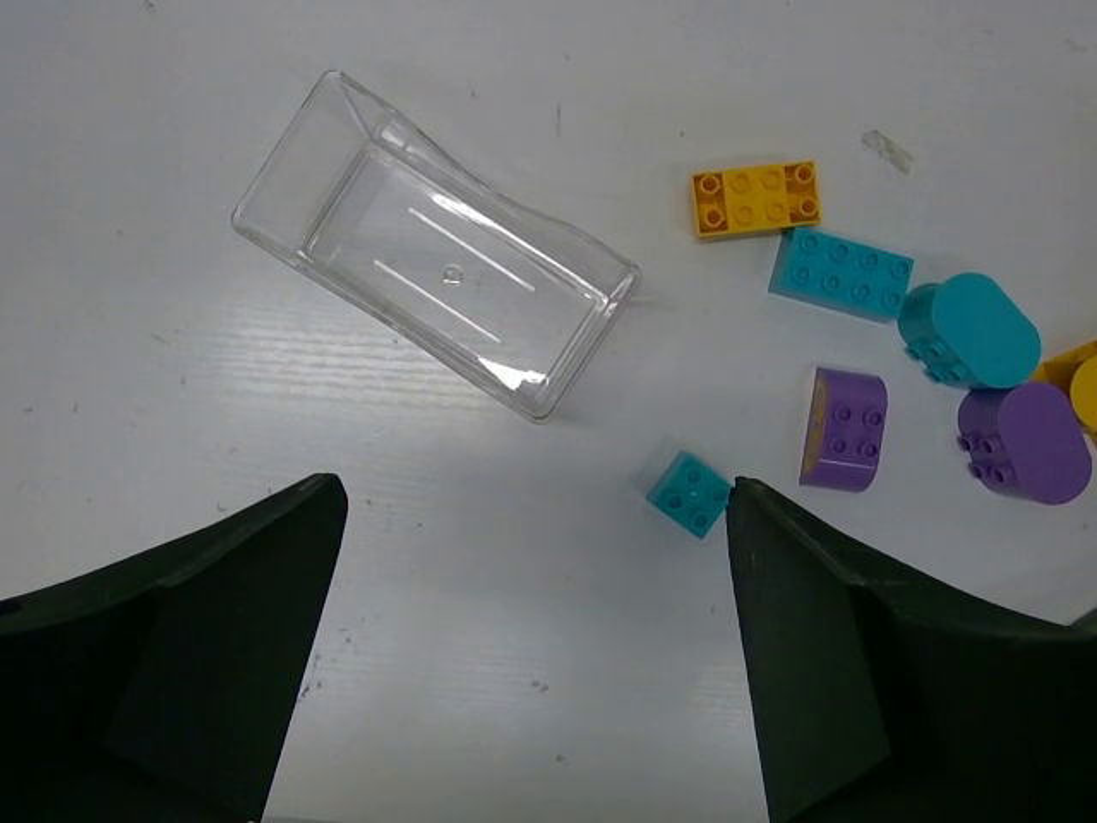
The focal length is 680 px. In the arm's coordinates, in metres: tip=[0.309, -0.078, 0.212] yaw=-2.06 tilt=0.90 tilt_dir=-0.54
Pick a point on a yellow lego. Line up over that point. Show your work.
Yellow lego: at (760, 198)
Spot straight below the gripper: (516, 454)
Offset right in the picture ~ 0.120 m
Offset up in the picture ~ 0.128 m
Picture right, in the arm's axes = (cos(yaw), sin(yaw)) = (cos(-2.06), sin(-2.06)) = (-0.470, -0.883)
Picture up, in the arm's axes = (-sin(yaw), cos(yaw)) = (0.883, -0.470)
Move = offset right * picture right + offset up * picture up = 0.120 * (-0.470, -0.883) + 0.128 * (0.883, -0.470) = (0.057, -0.166) m
New position = tip + move = (0.309, -0.078) + (0.057, -0.166) = (0.366, -0.244) m
Distance to move = sqrt(0.057**2 + (-0.166)**2) = 0.176 m
Lined up already (within 0.02 m)? 0.176 >= 0.02, so no
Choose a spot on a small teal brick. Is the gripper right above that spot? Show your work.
Small teal brick: at (832, 273)
Spot straight below the gripper: (516, 454)
Offset right in the picture ~ 0.155 m
Offset up in the picture ~ 0.090 m
Picture right, in the arm's axes = (cos(yaw), sin(yaw)) = (cos(-2.06), sin(-2.06)) = (-0.470, -0.883)
Picture up, in the arm's axes = (-sin(yaw), cos(yaw)) = (0.883, -0.470)
Move = offset right * picture right + offset up * picture up = 0.155 * (-0.470, -0.883) + 0.090 * (0.883, -0.470) = (0.007, -0.179) m
New position = tip + move = (0.309, -0.078) + (0.007, -0.179) = (0.316, -0.257) m
Distance to move = sqrt(0.007**2 + (-0.179)**2) = 0.179 m
Lined up (within 0.02 m)? 0.179 >= 0.02, so no
